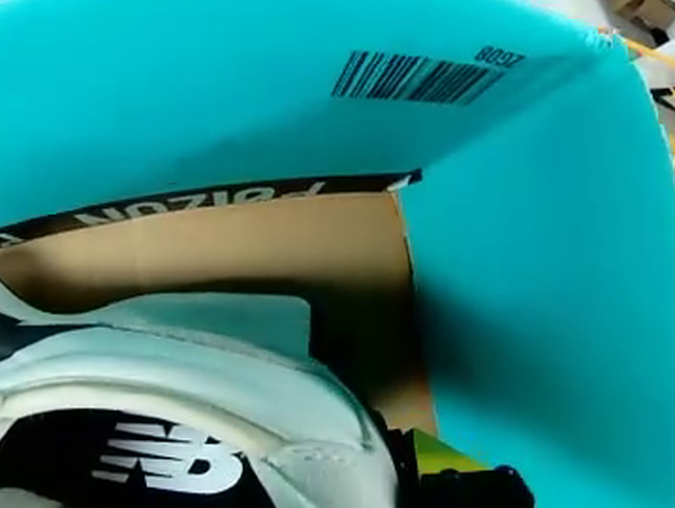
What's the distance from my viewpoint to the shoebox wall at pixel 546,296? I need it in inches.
Roughly 4 inches
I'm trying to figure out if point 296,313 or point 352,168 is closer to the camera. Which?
Point 296,313
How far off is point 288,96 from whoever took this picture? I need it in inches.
Roughly 4 inches
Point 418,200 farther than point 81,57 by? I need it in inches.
Roughly 5 inches
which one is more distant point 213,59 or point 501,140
Point 501,140
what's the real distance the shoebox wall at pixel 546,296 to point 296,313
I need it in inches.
Roughly 3 inches
